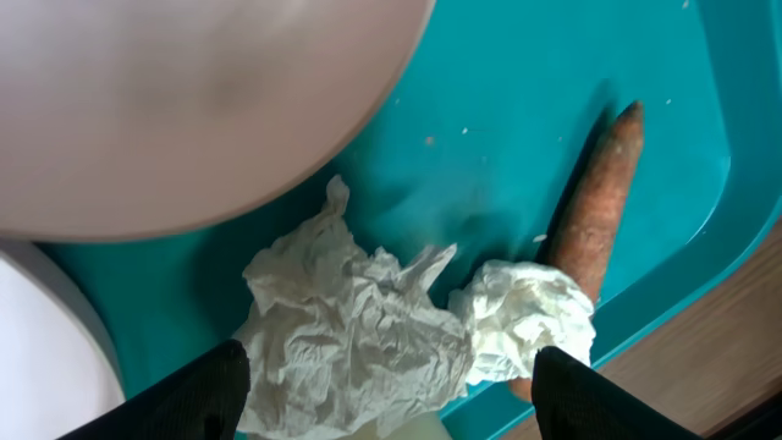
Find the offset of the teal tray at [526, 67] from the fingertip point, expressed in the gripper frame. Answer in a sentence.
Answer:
To land the fingertips on the teal tray at [526, 67], translate the gripper 0.044 m to the right, 0.060 m up and 0.066 m forward.
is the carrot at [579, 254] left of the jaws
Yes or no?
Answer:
No.
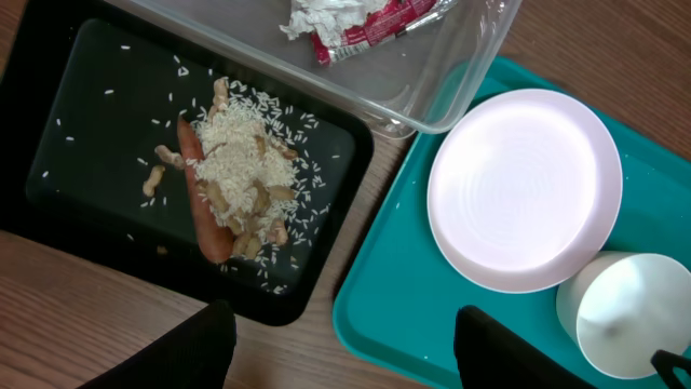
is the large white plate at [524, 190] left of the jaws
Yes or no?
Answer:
No.
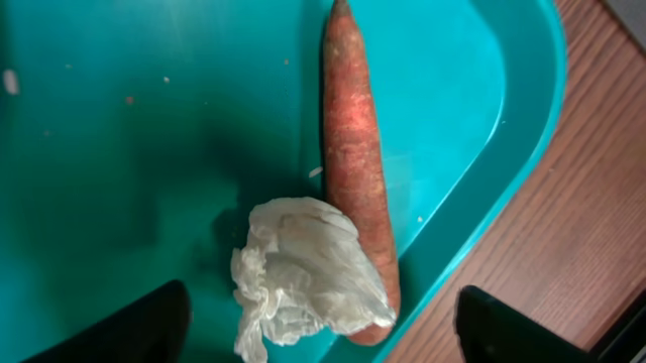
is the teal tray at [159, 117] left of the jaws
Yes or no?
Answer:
Yes.
